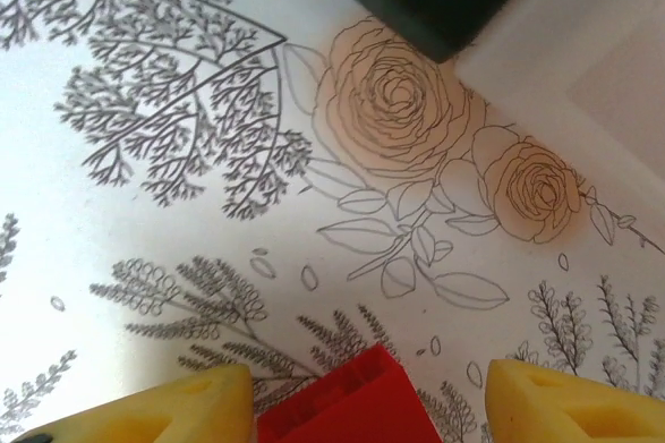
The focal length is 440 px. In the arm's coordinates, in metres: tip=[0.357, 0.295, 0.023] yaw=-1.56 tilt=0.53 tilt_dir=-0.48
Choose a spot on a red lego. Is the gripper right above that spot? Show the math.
Red lego: at (358, 428)
Where the gripper would land: (371, 382)
Gap right in the picture: about -0.004 m
Gap up in the picture: about -0.007 m
Picture right, in the arm's axes = (cos(yaw), sin(yaw)) = (cos(-1.56), sin(-1.56)) = (0.011, -1.000)
Picture up, in the arm's axes = (-sin(yaw), cos(yaw)) = (1.000, 0.011)
Move = gap right * picture right + gap up * picture up = -0.004 * (0.011, -1.000) + (-0.007) * (1.000, 0.011) = (-0.007, 0.004) m
Goal = tip + move = (0.357, 0.295) + (-0.007, 0.004) = (0.350, 0.299) m
Length of the move = sqrt((-0.007)^2 + 0.004^2) = 0.008 m
Lined up (within 0.02 m)? 0.008 < 0.02, so yes
